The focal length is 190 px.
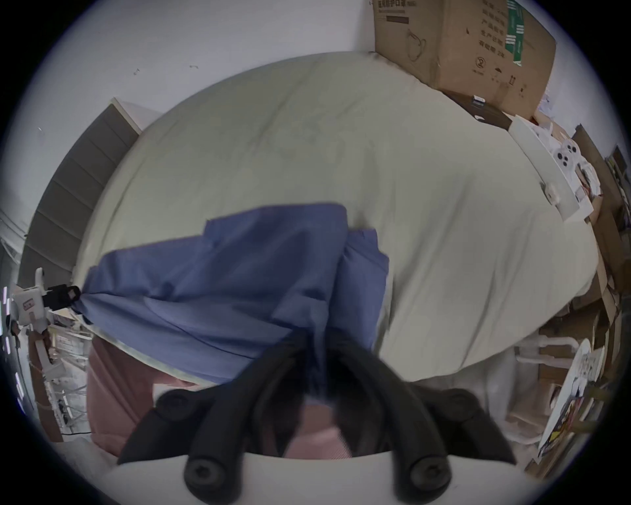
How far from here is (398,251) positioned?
6.89 inches

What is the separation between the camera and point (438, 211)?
0.18m

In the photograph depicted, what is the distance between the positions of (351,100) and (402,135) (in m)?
0.15

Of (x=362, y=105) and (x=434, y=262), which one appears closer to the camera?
(x=434, y=262)

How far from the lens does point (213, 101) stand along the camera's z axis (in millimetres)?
449

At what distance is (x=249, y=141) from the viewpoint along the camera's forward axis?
282mm

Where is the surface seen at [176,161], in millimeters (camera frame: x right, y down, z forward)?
(-321, -212, 319)

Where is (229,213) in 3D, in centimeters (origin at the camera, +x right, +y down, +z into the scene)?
(-11.2, -5.1, 22.4)

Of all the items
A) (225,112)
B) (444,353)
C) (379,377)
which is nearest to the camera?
(379,377)

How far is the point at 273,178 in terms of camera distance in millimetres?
235

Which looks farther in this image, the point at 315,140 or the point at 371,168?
the point at 315,140

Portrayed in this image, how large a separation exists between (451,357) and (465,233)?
135 mm

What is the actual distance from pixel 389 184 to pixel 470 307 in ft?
0.55

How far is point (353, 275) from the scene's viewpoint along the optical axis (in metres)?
0.16

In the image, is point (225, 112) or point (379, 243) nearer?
point (379, 243)

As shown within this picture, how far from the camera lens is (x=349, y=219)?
0.20 metres

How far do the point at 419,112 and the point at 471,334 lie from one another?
1.252 feet

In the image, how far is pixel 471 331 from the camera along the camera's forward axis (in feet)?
0.44

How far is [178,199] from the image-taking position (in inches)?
10.29

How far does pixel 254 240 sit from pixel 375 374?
0.17m

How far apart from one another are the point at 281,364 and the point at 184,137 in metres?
0.58

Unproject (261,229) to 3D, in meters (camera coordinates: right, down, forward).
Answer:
(-0.058, -0.024, 0.193)

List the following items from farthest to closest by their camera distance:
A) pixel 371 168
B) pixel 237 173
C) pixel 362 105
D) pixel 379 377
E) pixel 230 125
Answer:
pixel 230 125 → pixel 362 105 → pixel 237 173 → pixel 371 168 → pixel 379 377
